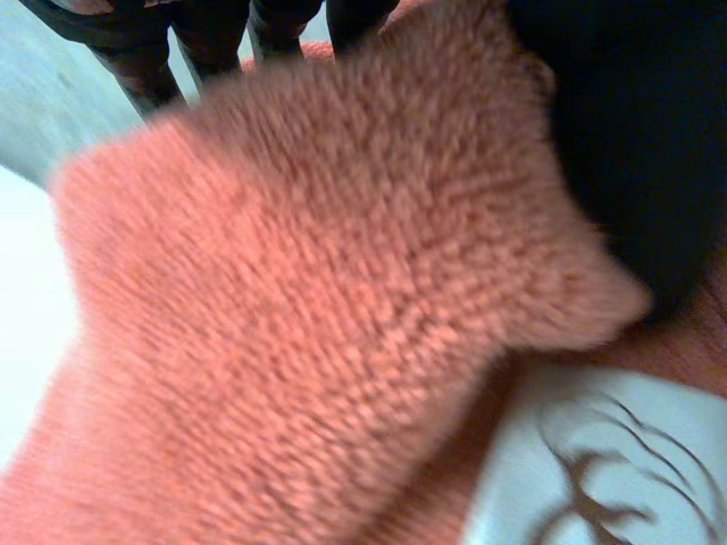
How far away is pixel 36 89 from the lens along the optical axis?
0.490 m

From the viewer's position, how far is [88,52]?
481 millimetres

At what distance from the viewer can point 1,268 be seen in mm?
405

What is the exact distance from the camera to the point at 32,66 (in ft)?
1.586

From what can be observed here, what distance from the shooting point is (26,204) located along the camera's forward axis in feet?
1.572

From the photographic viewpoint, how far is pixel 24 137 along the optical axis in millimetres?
504

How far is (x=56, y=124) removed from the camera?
501 millimetres

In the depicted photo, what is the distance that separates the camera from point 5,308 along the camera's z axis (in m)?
0.380

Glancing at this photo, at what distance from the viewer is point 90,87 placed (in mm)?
491
